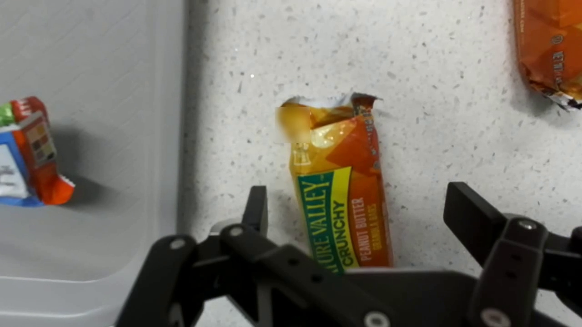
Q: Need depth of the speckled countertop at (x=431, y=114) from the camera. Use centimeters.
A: 16.9 cm
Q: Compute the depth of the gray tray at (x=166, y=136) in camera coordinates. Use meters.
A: 0.147 m
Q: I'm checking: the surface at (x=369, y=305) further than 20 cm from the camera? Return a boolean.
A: false
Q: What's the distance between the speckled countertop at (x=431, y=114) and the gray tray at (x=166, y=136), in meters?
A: 0.129 m
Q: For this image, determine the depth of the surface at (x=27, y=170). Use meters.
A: 0.131 m
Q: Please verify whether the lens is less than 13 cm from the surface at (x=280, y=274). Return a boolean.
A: true
